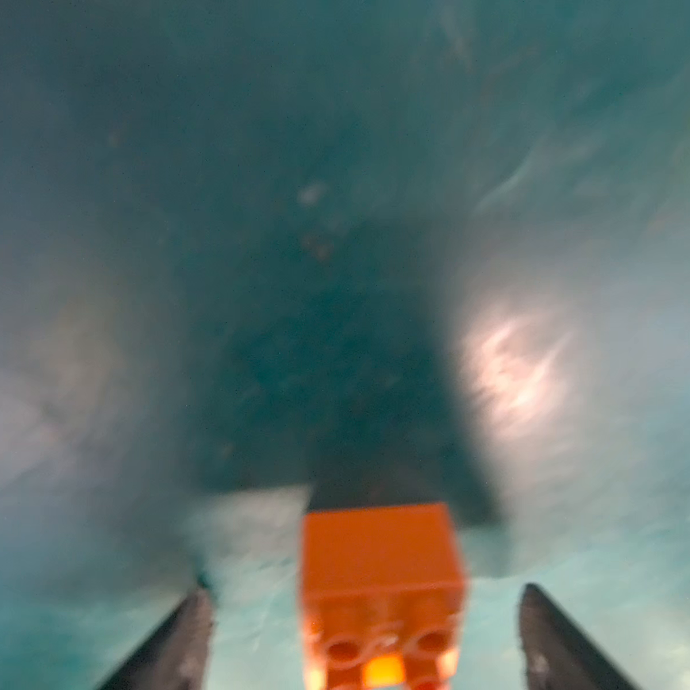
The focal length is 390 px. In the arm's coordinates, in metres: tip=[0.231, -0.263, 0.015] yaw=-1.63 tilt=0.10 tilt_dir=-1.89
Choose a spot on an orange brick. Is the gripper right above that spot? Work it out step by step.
Orange brick: pixel (380, 574)
Where the gripper would land: (365, 582)
Gap right in the image ≈ 0.002 m
Gap up in the image ≈ 0.023 m
Image right, in the arm's axes = (cos(yaw), sin(yaw)) = (cos(-1.63), sin(-1.63)) = (-0.059, -0.998)
Image up, in the arm's axes = (-sin(yaw), cos(yaw)) = (0.998, -0.059)
Move = gap right · image right + gap up · image up = 0.002 · (-0.059, -0.998) + 0.023 · (0.998, -0.059) = (0.023, -0.003) m
Target = tip + move = (0.231, -0.263) + (0.023, -0.003) = (0.254, -0.266) m
Length of the move = √(0.023² + (-0.003)²) = 0.023 m
Lined up (within 0.02 m)? 0.023 ≥ 0.02, so no
